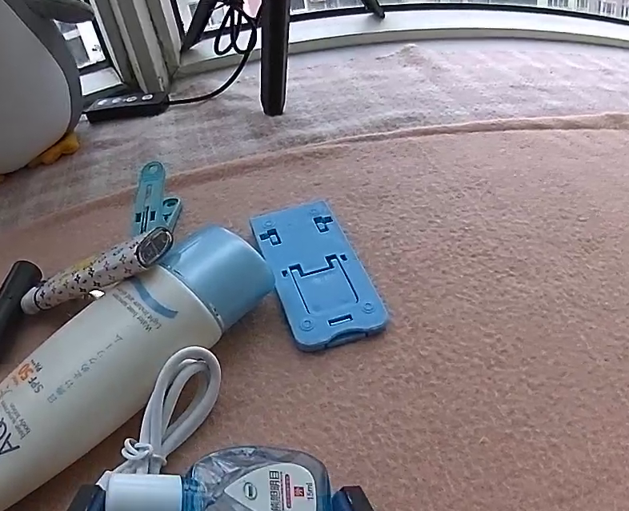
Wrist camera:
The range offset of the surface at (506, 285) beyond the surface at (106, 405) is 54 mm.
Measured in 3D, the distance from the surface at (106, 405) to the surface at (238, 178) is 155 mm.
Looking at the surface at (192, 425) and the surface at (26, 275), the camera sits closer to the surface at (192, 425).
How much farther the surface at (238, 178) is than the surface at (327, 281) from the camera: 71 mm.
